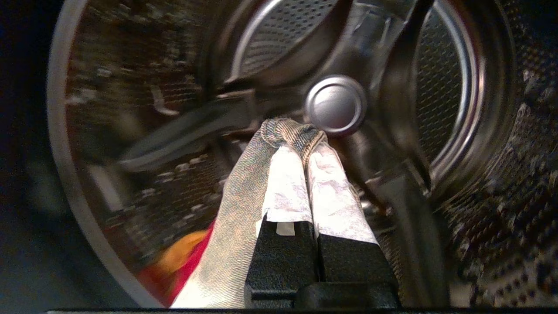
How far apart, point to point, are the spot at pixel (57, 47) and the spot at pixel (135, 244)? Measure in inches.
8.7
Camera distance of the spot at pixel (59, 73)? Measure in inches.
9.4
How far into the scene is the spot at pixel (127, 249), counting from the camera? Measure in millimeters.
323
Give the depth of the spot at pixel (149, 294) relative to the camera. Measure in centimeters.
31.9
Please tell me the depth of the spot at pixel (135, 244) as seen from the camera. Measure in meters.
0.333
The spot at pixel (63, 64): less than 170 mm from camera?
no
